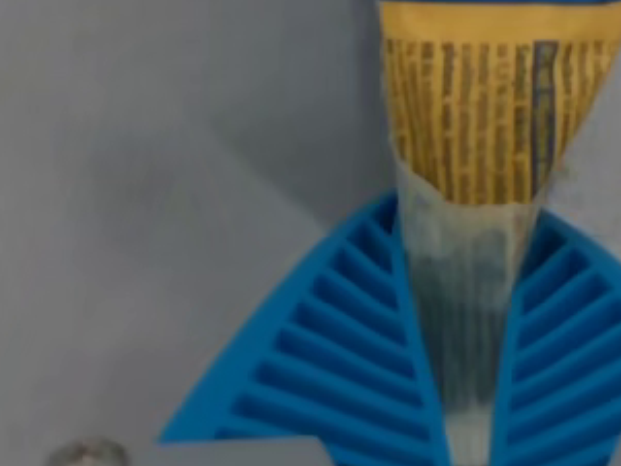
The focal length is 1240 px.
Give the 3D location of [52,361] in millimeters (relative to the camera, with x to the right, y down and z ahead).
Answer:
(-45, 22, 225)

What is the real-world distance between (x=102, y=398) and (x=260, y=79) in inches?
2.66

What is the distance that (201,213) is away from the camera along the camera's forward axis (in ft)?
0.690

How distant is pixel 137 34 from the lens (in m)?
0.198

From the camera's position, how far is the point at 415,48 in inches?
5.79

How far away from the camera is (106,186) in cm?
21.0

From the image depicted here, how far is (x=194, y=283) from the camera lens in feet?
0.710

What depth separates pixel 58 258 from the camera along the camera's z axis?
21.6 cm

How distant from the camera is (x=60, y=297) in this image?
8.65 inches

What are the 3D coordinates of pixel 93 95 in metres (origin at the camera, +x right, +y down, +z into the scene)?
(-0.034, -0.022, 0.203)

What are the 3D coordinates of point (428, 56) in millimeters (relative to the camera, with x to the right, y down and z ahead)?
(14, -21, 146)

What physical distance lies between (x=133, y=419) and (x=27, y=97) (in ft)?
0.202

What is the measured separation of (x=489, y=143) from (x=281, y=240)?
0.069 m

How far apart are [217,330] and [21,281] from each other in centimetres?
3.4

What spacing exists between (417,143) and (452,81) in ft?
0.034

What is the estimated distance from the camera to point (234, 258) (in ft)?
0.701

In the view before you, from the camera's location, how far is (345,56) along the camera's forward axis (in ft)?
0.645
